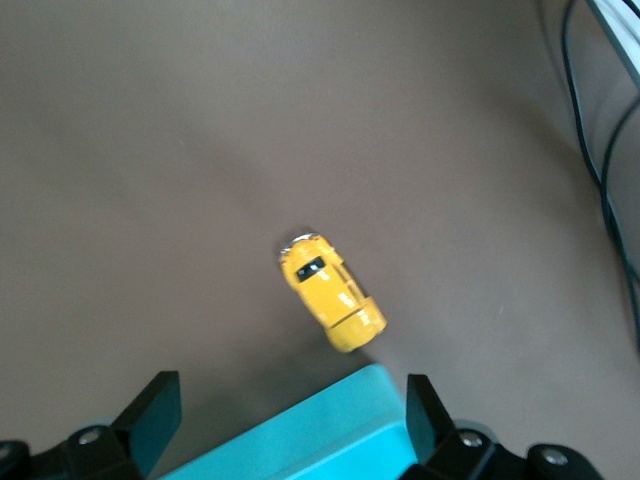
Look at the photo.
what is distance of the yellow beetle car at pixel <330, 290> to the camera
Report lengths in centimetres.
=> Around 30.8 centimetres.
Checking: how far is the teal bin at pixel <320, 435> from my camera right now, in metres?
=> Around 0.281 metres.
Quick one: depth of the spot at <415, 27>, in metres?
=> Around 0.304 metres.
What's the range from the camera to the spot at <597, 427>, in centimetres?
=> Around 37.8 centimetres.
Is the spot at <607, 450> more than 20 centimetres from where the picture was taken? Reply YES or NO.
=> YES.
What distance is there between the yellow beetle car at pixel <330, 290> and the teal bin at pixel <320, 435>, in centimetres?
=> Around 10.7 centimetres.
